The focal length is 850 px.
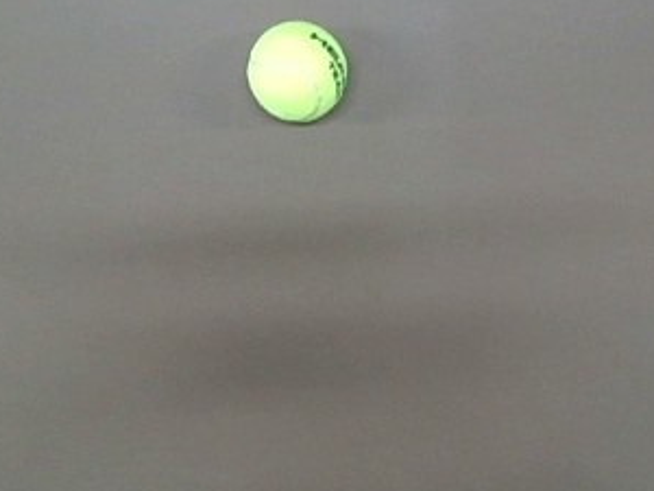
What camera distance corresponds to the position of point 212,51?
58.1 centimetres

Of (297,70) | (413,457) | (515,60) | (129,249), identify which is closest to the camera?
(297,70)

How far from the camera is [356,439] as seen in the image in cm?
65.8

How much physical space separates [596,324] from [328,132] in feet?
0.808

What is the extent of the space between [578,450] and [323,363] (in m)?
0.210

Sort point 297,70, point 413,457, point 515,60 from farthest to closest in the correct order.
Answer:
1. point 413,457
2. point 515,60
3. point 297,70

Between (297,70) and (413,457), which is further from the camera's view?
(413,457)

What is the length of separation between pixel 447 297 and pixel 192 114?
0.748 feet

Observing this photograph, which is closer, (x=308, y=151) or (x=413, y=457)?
(x=308, y=151)

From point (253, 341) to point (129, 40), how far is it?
236mm

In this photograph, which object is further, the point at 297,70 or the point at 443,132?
the point at 443,132

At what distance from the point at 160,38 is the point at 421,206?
0.717 feet

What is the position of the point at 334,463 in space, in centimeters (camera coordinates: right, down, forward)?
(0.6, 16.8, 66.3)

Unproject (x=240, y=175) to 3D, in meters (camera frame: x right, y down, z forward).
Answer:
(-0.061, -0.050, 0.605)

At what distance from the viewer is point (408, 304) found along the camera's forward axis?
0.629 meters

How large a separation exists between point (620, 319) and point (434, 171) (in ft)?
0.592

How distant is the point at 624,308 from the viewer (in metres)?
0.627

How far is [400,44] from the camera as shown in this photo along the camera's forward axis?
1.899 ft

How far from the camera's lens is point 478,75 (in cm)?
58.4

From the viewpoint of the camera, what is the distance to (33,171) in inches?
23.83

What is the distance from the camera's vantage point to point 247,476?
0.667 metres

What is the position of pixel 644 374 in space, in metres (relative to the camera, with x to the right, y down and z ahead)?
(0.241, 0.097, 0.641)

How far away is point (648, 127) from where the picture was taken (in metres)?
0.591
